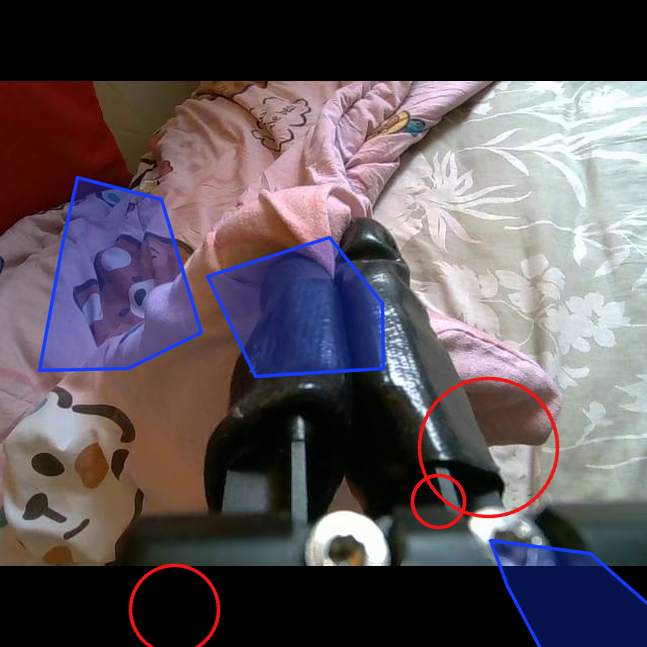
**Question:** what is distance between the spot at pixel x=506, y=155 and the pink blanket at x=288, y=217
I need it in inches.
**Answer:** 22.4 inches

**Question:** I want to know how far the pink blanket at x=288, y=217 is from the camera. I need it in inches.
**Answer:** Close to 3.1 inches.

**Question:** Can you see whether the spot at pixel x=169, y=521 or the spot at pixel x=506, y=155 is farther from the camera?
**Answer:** The spot at pixel x=506, y=155 is farther.

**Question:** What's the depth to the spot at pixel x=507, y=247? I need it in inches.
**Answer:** Somewhere near 18.2 inches.

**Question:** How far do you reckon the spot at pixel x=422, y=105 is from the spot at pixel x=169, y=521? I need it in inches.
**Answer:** It comes to 25.2 inches.

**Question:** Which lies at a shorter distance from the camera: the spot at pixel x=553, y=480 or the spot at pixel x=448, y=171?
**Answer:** Going with the spot at pixel x=553, y=480.

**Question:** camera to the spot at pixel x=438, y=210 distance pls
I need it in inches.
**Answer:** Approximately 20.2 inches.

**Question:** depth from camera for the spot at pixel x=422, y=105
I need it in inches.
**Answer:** Around 22.5 inches.

